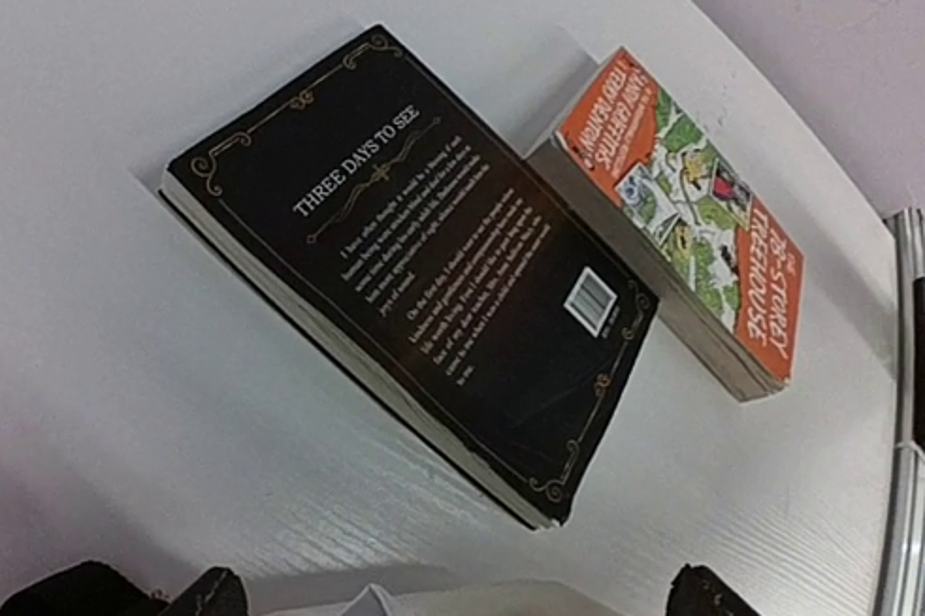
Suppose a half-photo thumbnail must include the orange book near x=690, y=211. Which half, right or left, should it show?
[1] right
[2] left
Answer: [1] right
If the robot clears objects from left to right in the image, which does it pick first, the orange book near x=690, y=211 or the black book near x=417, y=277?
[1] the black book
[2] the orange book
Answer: [1] the black book
